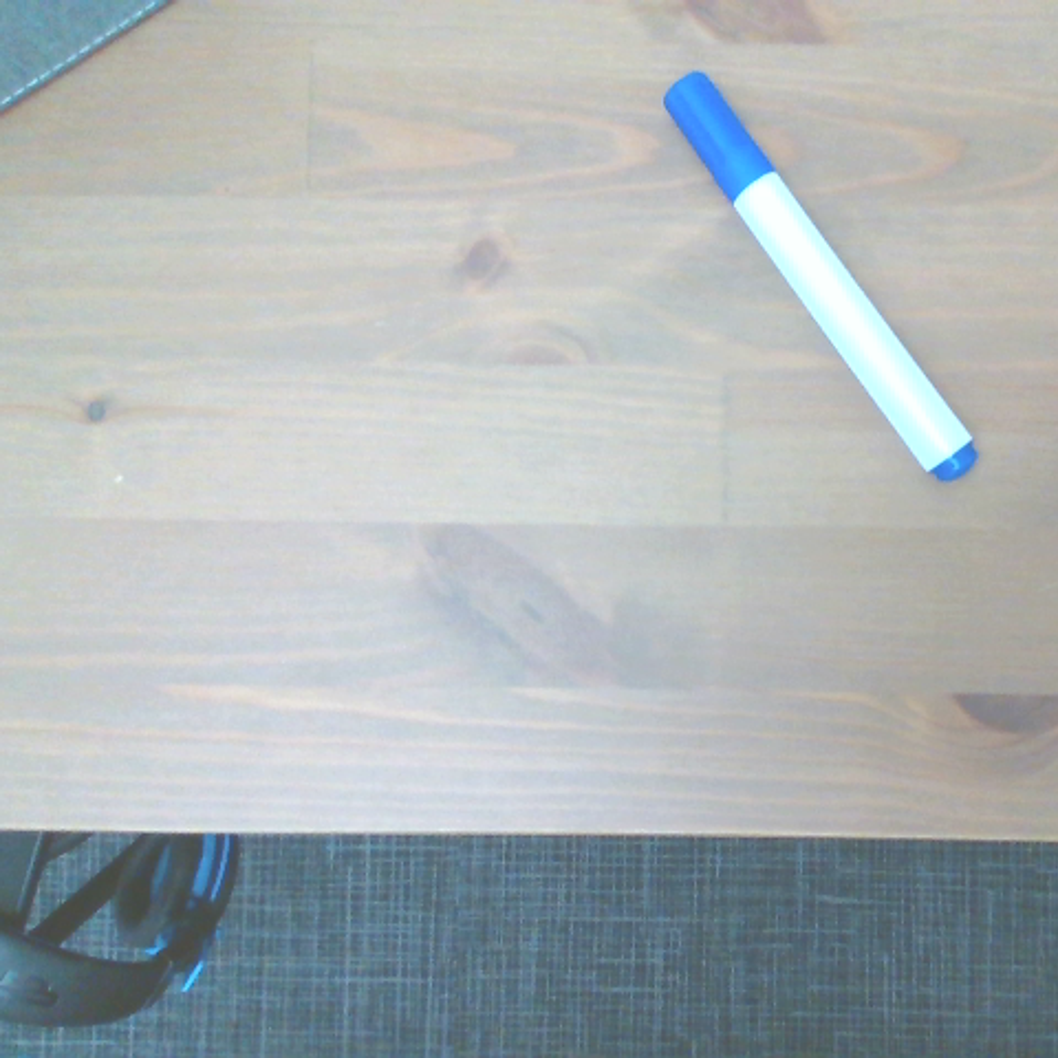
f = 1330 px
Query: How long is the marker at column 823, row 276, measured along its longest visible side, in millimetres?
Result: Roughly 132 mm.
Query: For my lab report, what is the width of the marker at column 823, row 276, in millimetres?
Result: Roughly 15 mm.
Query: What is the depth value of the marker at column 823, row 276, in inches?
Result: The marker at column 823, row 276 sits about 14.2 in away.
